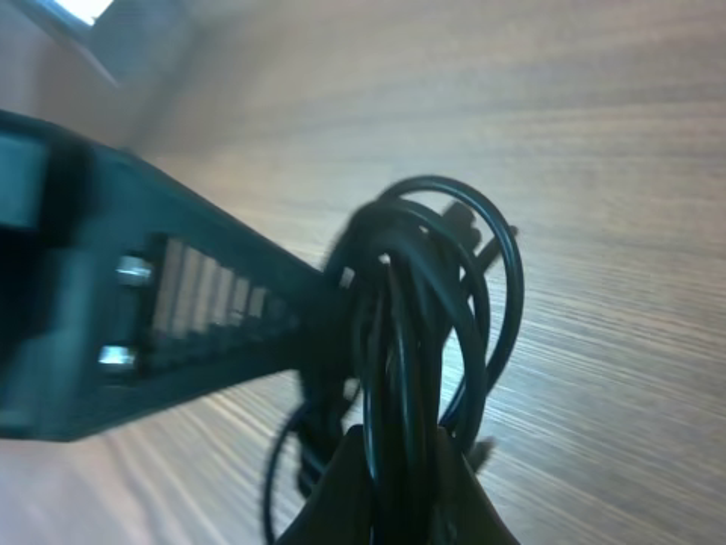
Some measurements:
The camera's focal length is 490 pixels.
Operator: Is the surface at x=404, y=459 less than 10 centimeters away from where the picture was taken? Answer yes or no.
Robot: yes
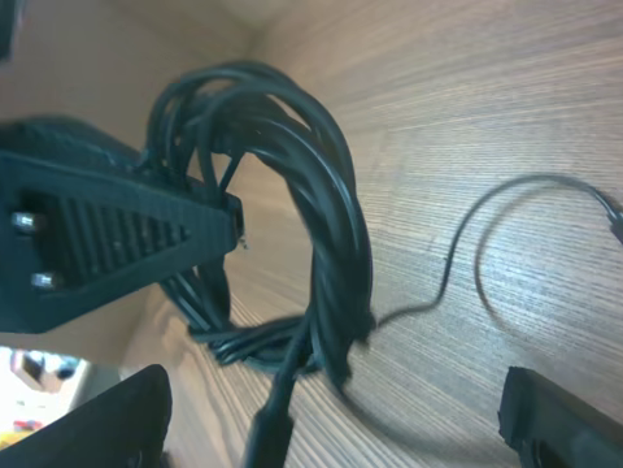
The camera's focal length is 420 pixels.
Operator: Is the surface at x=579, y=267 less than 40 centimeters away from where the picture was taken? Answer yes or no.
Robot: yes
